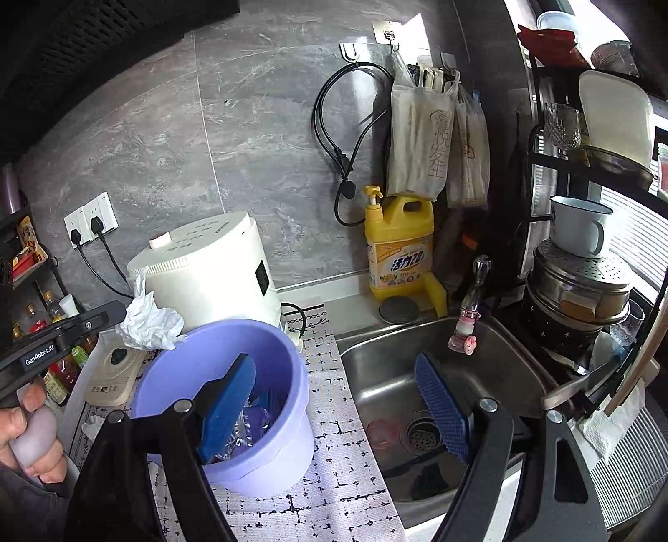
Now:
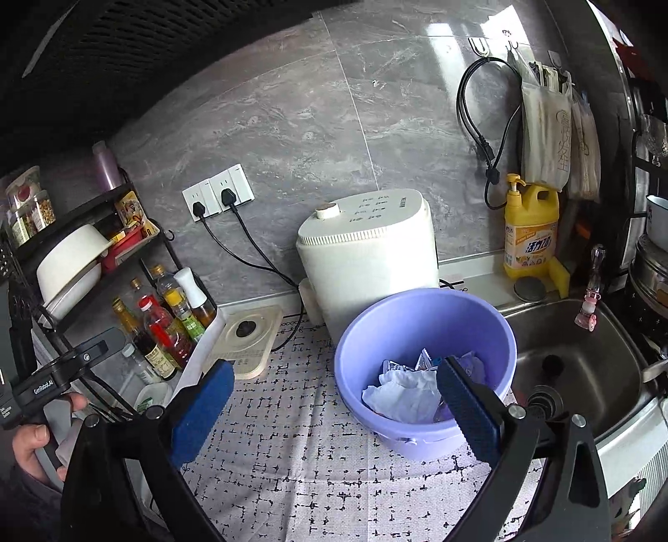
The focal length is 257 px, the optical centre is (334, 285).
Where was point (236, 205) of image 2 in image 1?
[103, 233]
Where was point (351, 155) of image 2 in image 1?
[198, 179]
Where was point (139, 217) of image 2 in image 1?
[33, 242]
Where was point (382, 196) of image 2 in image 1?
[213, 221]
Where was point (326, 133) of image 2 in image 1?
[177, 158]
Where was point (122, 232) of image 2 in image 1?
[16, 258]
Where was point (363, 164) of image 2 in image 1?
[210, 188]
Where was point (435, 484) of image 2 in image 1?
[270, 522]
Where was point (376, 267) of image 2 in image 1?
[180, 298]
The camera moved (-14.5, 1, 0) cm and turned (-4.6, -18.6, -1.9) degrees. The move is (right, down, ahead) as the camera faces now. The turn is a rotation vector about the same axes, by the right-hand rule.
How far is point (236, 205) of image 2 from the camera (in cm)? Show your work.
Same point in image 1: (103, 233)
Lens distortion: too large to triangulate
Depth by eye ≈ 52.5 cm
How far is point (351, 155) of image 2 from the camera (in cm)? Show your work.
Same point in image 1: (198, 179)
Lens distortion: too large to triangulate
Depth by eye ≈ 45.8 cm
